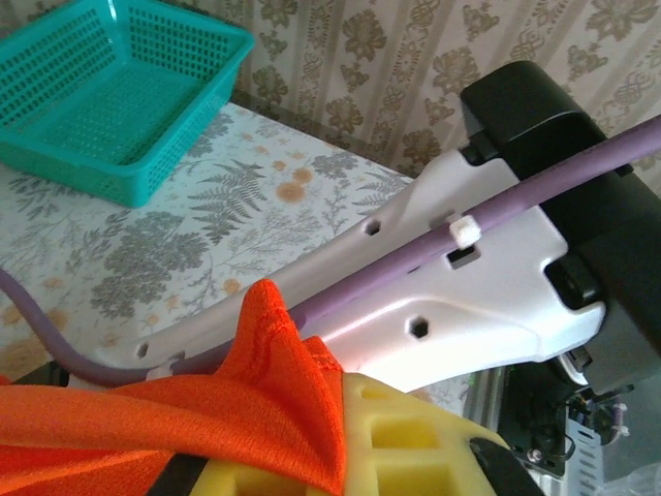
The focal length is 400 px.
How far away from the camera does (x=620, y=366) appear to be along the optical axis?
0.110 metres

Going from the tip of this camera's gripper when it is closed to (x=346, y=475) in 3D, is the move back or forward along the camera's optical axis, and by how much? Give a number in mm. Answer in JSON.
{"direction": "back", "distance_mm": 38}

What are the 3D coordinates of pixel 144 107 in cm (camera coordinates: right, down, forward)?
(-29.6, -21.9, 62.2)

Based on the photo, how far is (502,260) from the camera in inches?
4.28

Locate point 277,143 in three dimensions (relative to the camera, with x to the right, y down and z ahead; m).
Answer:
(-0.090, -0.168, 0.640)

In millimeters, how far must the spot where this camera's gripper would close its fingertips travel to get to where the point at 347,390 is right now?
13

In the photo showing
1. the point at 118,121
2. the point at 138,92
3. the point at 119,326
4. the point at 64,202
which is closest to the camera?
the point at 119,326

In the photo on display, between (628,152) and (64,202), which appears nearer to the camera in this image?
(628,152)

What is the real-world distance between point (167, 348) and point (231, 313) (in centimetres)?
2.9

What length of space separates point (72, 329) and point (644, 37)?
70.6cm

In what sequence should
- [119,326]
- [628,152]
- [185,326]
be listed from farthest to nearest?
[119,326], [185,326], [628,152]

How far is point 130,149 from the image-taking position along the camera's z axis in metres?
0.568

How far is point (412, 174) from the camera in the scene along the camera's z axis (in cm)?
71.6

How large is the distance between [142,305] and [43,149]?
0.190 meters

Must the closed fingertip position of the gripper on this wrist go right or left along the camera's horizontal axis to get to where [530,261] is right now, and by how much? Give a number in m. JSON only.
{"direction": "right", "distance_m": 0.050}

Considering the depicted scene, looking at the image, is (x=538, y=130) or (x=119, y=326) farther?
(x=119, y=326)

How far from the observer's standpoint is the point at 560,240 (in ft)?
0.341

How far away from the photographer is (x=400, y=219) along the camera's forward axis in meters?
0.125

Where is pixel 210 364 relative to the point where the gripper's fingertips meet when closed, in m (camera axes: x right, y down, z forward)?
(-0.042, 0.003, 0.037)

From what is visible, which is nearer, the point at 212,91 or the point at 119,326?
the point at 119,326

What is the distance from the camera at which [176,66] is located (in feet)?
2.207

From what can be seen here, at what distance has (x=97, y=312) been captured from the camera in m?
0.428

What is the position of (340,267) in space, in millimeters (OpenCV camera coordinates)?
(2, 6, 128)

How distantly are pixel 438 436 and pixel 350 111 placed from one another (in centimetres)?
65.9

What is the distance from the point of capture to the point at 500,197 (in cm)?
10.8

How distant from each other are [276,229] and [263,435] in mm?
479

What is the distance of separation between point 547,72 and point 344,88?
0.957 ft
